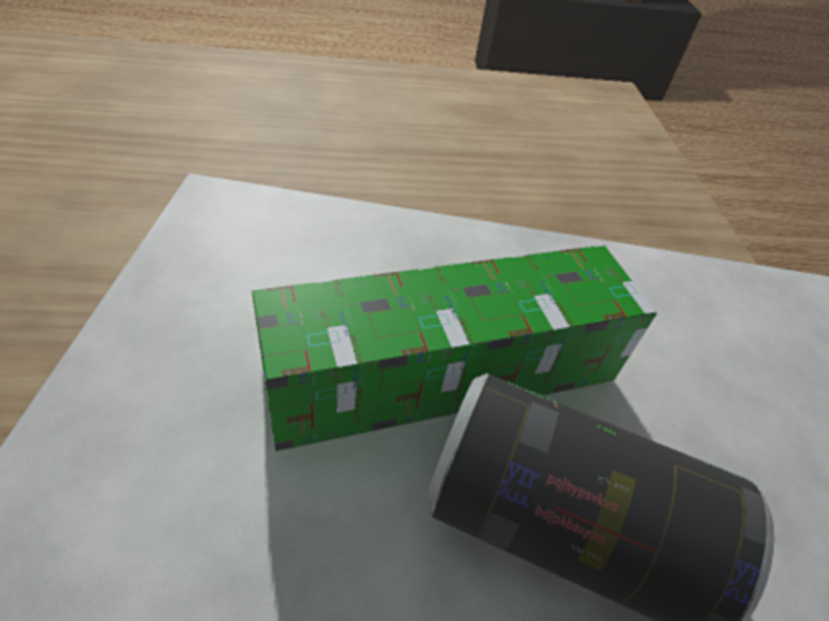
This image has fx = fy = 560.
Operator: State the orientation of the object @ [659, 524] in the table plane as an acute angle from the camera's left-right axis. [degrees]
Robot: 23 deg
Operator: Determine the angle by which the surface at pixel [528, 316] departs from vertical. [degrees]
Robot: 90 deg
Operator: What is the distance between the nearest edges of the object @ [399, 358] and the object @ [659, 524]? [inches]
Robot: 0.3 inches
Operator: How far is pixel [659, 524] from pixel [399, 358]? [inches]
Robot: 4.6 inches
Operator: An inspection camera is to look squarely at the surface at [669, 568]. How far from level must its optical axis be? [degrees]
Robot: 39 deg
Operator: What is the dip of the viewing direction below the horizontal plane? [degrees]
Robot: 47 deg
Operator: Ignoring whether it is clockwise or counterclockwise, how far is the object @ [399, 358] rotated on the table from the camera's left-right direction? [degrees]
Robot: 17 deg
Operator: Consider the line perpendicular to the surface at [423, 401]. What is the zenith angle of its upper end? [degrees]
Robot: 90 deg
